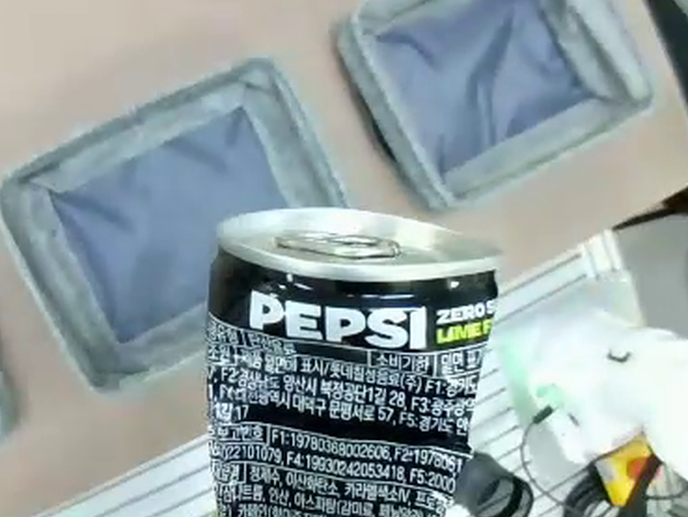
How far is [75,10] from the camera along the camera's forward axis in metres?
0.607

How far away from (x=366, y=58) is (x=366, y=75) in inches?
1.13

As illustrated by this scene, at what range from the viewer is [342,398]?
10.1 centimetres

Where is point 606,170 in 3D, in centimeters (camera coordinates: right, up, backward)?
(31.1, 10.7, -75.7)

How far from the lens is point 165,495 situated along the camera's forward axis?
787 millimetres

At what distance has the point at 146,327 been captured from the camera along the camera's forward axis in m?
0.633

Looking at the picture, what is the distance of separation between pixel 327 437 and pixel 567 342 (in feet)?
2.664

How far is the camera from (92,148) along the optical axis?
23.54 inches

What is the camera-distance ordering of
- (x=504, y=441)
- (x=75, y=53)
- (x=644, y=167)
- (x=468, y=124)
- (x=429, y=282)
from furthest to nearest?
(x=504, y=441) → (x=644, y=167) → (x=468, y=124) → (x=75, y=53) → (x=429, y=282)

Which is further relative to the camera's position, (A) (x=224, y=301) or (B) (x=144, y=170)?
(B) (x=144, y=170)

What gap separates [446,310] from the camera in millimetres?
99

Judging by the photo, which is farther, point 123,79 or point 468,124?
point 468,124

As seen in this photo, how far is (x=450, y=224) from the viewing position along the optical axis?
2.331 ft

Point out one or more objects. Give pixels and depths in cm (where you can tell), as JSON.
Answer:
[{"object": "mid basket", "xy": [137, 131]}, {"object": "black Pepsi Zero can", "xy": [344, 424], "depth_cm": 10.2}]

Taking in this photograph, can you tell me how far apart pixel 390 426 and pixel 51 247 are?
574 mm

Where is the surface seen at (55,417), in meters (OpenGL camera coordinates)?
(-0.288, -0.156, -0.619)

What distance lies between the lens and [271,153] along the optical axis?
2.147 feet

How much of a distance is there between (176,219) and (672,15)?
1.252m
